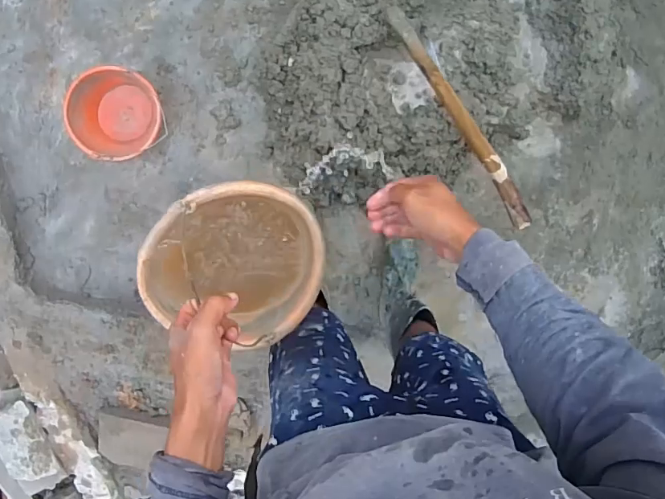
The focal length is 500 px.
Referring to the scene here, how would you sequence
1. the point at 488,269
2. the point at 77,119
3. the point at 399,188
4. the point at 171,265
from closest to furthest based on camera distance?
the point at 488,269 → the point at 399,188 → the point at 171,265 → the point at 77,119

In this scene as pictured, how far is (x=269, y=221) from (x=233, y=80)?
2.316 feet

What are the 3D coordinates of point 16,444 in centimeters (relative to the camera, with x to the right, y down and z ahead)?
(-110.8, 68.9, 138.3)

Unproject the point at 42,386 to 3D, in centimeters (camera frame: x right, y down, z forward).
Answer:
(-93.9, 44.5, 135.9)

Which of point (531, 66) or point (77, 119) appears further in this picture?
point (531, 66)

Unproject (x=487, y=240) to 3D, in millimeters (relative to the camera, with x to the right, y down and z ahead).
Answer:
(154, -9, 476)

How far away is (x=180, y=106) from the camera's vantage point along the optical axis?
4.168ft

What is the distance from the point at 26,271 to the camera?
1260 mm

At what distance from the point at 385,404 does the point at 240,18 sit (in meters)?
1.07

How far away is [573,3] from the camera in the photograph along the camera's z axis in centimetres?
116.7

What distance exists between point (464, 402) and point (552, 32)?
1134 millimetres

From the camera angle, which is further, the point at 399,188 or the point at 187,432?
the point at 399,188

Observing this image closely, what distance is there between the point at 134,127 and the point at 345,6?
2.177ft

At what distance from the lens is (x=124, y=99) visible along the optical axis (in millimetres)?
1245

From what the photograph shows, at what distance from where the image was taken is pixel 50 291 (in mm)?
1308

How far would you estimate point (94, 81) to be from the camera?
1145mm

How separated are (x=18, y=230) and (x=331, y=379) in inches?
45.08

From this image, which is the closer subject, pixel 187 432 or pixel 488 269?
pixel 187 432

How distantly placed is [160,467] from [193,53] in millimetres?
1135

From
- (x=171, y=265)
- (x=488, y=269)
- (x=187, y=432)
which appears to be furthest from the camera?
(x=171, y=265)

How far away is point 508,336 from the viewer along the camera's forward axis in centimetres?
45.6

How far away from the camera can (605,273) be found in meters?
1.56

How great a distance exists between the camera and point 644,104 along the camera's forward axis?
1.44 m
